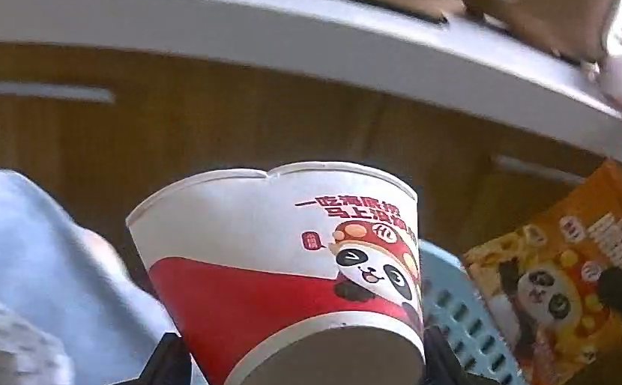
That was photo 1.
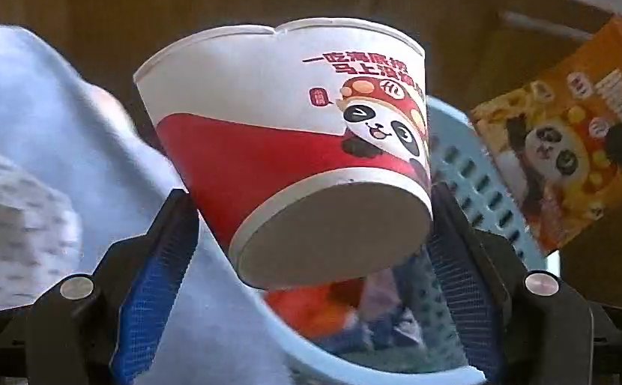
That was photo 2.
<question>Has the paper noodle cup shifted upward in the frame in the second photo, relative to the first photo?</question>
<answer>yes</answer>
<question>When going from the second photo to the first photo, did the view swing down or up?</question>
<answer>up</answer>
